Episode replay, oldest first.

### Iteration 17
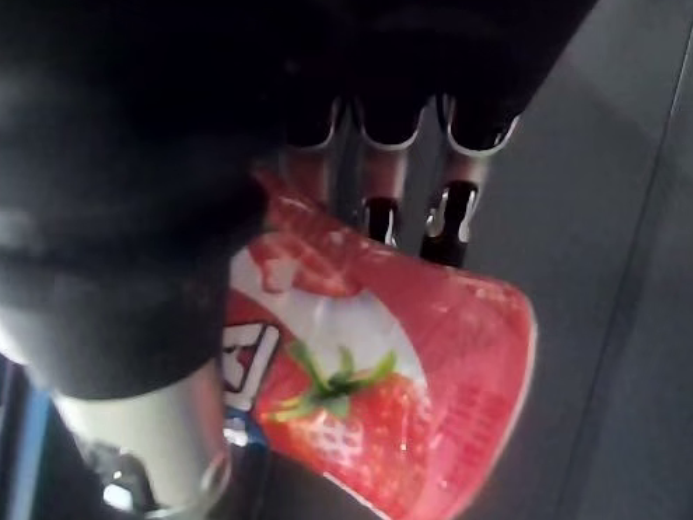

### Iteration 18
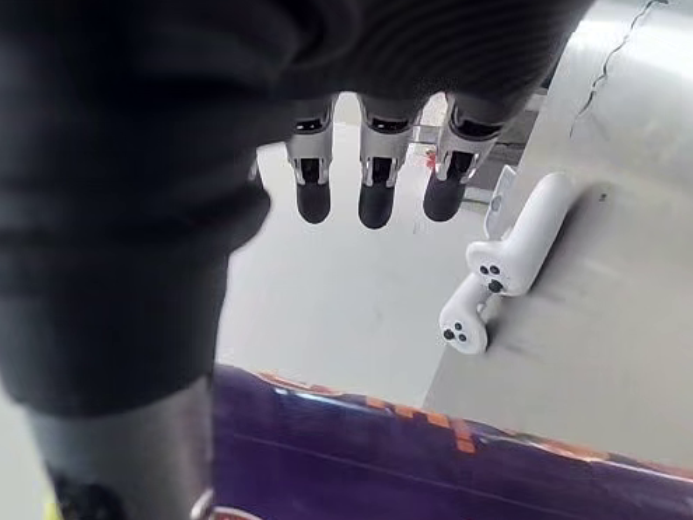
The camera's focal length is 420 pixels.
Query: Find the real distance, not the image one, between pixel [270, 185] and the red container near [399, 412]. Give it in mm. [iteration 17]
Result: 61 millimeters
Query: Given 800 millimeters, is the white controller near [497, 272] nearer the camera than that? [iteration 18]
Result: yes
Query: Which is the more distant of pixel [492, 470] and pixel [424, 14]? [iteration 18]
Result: pixel [492, 470]
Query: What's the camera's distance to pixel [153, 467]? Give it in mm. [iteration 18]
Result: 66 millimeters
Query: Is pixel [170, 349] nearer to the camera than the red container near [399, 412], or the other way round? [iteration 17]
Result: pixel [170, 349]
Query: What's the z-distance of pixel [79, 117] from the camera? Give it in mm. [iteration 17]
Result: 42 millimeters
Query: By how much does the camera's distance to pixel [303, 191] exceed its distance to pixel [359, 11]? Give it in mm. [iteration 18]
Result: 127 millimeters
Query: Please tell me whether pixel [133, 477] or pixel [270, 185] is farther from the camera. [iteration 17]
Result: pixel [270, 185]
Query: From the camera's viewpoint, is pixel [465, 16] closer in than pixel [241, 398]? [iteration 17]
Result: yes
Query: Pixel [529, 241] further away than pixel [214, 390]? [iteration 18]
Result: yes
